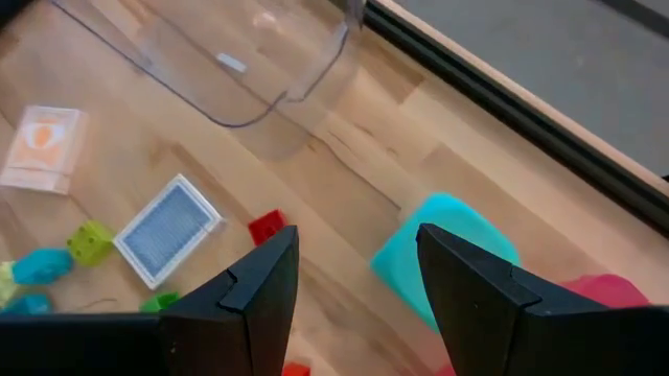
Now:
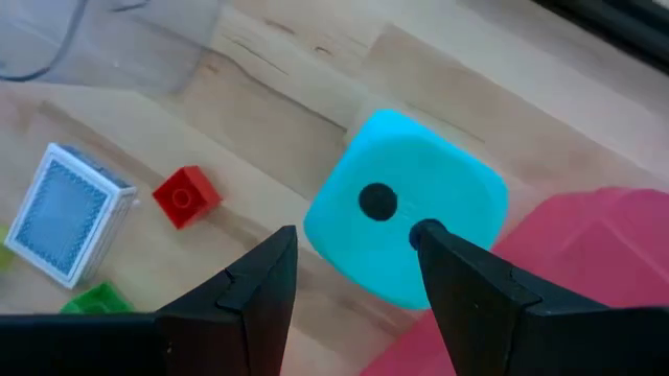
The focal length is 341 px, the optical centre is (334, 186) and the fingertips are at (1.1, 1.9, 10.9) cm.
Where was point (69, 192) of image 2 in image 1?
[181, 212]
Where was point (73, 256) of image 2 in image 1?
[165, 261]
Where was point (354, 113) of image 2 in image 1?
[408, 197]
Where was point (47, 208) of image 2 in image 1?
[159, 220]
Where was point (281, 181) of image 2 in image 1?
[346, 238]
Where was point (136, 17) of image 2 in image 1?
[274, 106]
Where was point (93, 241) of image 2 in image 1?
[186, 253]
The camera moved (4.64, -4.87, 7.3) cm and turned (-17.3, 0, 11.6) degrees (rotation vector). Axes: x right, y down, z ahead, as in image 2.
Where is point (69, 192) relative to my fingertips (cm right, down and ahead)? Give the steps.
Same point in image 1: (181, 212)
Lens distortion: small
Without the rotation = (181, 212) rotated by (17.3, 0, -11.6) degrees = (178, 139)
Parallax in x = 178 - 69 = 109 px
Pixels from centre = 178 - 334 = -156 px
Depth = (focal length × move right - pixels from centre × move ahead) / parallax = (341 × 4.64 - (-156) × 7.3) / 109 = (1582.24 - (-1138.8)) / 109 = 2721.04 / 109 = 25.0 cm
Right of the camera ≈ -19.7 cm
Down from the camera ≈ 0.4 cm
Offset = (right, down, depth) - fingertips = (-19.7, 0.4, 25.0) - (1.1, 1.9, 10.9) = (-20.8, -1.5, 14.1) cm
Between the fingers? no
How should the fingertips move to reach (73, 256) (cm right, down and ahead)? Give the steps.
Same point in image 1: (165, 261)
Lens distortion: small
Without the rotation = (165, 261) rotated by (17.3, 0, -11.6) degrees = (178, 189)
Parallax in x = 178 - 73 = 105 px
Pixels from centre = 178 - 334 = -156 px
Depth = (focal length × move right - pixels from centre × move ahead) / parallax = (341 × 4.64 - (-156) × 7.3) / 105 = (1582.24 - (-1138.8)) / 105 = 2721.04 / 105 = 25.9 cm
Right of the camera ≈ -20.0 cm
Down from the camera ≈ 5.4 cm
Offset = (right, down, depth) - fingertips = (-20.0, 5.4, 25.9) - (1.1, 1.9, 10.9) = (-21.1, 3.5, 15.0) cm
Between the fingers? no
